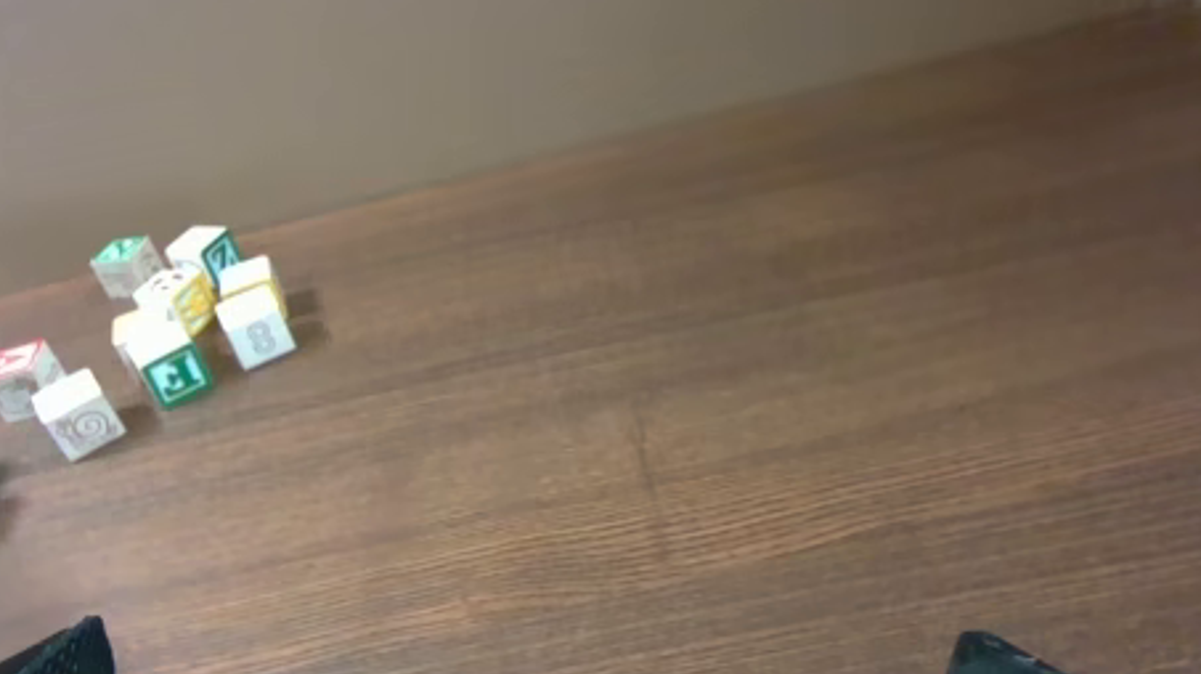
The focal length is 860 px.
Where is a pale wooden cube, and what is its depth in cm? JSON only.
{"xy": [72, 409], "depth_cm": 42.1}
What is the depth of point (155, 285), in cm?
50.5
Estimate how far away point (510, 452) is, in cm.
36.8
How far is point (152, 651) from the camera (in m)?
0.322
